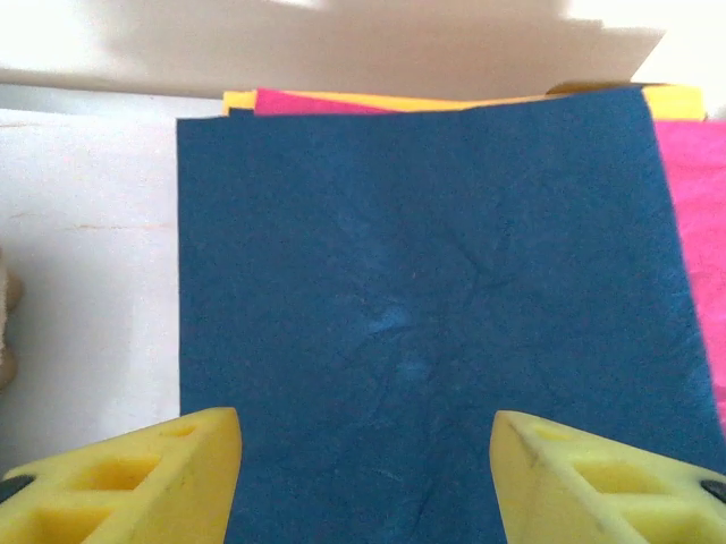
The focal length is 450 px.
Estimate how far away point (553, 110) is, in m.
0.186
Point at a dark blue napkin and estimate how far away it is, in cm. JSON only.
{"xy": [431, 305], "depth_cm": 16.5}
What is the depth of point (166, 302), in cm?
24.0
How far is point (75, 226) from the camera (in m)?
0.253
